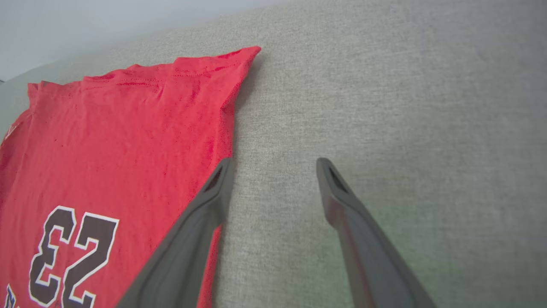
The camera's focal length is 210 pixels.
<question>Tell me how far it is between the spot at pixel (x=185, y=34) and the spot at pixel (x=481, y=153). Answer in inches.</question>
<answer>11 in</answer>
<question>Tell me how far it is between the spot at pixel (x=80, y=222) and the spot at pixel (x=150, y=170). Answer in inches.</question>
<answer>3 in</answer>
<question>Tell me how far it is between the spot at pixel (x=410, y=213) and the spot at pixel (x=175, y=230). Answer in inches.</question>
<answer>5 in</answer>
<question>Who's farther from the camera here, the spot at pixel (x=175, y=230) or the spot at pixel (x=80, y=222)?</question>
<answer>the spot at pixel (x=80, y=222)</answer>
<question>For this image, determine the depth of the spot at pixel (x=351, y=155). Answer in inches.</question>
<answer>5 in</answer>
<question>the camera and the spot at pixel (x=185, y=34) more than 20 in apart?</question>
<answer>no</answer>
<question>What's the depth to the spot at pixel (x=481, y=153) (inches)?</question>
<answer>5 in</answer>
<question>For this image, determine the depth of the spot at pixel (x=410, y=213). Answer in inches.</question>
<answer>5 in</answer>
